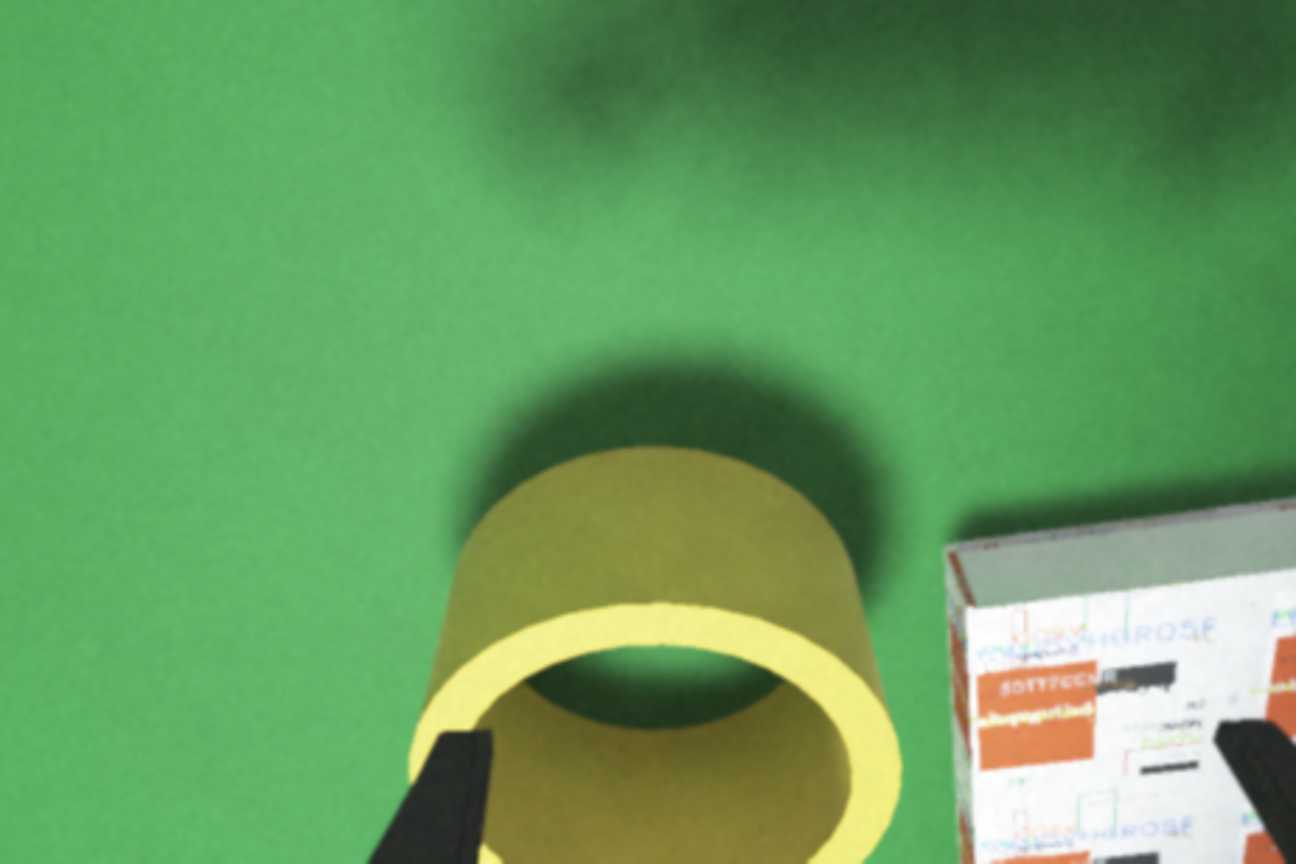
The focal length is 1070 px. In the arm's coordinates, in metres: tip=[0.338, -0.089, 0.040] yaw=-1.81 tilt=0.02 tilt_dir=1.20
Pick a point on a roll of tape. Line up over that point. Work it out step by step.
Roll of tape: at (677, 582)
Going straight down, the gripper lands at: (784, 396)
Gap right in the image ≈ -0.023 m
Gap up in the image ≈ -0.013 m
Image right, in the arm's axes = (cos(yaw), sin(yaw)) = (cos(-1.81), sin(-1.81)) = (-0.237, -0.972)
Image up, in the arm's axes = (-sin(yaw), cos(yaw)) = (0.972, -0.237)
Move = gap right × image right + gap up × image up = -0.023 × (-0.237, -0.972) + (-0.013) × (0.972, -0.237) = (-0.007, 0.025) m
New position = tip + move = (0.338, -0.089) + (-0.007, 0.025) = (0.331, -0.064) m
Distance to move = √((-0.007)² + 0.025²) = 0.026 m
Lined up before moving (within 0.02 m)? 0.026 ≥ 0.02, so no
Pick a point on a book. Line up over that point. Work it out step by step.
Book: at (1244, 626)
Going straight down, the gripper lands at: (784, 396)
Gap right in the image ≈ 0.095 m
Gap up in the image ≈ -0.042 m
Image right, in the arm's axes = (cos(yaw), sin(yaw)) = (cos(-1.81), sin(-1.81)) = (-0.237, -0.972)
Image up, in the arm's axes = (-sin(yaw), cos(yaw)) = (0.972, -0.237)
Move = gap right × image right + gap up × image up = 0.095 × (-0.237, -0.972) + (-0.042) × (0.972, -0.237) = (-0.063, -0.082) m
New position = tip + move = (0.338, -0.089) + (-0.063, -0.082) = (0.275, -0.171) m
Distance to move = √((-0.063)² + (-0.082)²) = 0.103 m
Lined up before moving (within 0.02 m)? 0.103 ≥ 0.02, so no
